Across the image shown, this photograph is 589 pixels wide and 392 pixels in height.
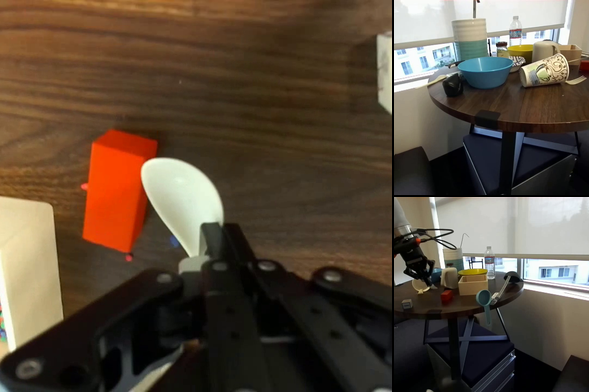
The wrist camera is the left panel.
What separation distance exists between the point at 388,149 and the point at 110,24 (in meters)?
0.15

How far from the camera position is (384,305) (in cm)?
11.2

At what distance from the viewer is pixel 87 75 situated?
0.21 metres

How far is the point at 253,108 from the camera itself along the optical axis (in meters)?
0.21

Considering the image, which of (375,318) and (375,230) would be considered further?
(375,230)

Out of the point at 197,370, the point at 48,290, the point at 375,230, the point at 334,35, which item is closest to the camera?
the point at 197,370

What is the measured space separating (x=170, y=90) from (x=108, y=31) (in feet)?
0.14

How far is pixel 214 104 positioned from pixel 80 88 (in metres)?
0.07

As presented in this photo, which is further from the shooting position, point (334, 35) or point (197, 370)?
point (334, 35)

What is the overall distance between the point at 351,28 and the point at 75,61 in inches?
5.35

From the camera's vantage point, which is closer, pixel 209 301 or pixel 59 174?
pixel 209 301

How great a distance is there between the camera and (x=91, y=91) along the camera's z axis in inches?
8.48

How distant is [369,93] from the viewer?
200 millimetres

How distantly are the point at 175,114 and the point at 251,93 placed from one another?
40 mm

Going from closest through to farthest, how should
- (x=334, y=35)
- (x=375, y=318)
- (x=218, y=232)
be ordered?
(x=375, y=318)
(x=218, y=232)
(x=334, y=35)

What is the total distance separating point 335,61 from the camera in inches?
7.77

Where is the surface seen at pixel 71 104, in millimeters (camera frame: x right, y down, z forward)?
(-70, -52, 220)

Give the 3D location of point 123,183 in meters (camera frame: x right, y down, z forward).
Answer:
(-0.037, -0.006, 0.202)

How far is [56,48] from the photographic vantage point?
0.21m

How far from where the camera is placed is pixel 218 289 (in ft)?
0.36

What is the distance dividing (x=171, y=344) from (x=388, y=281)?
0.16m

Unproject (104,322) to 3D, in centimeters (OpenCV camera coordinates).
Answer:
(-2.3, 3.1, 9.7)

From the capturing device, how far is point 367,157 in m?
0.21
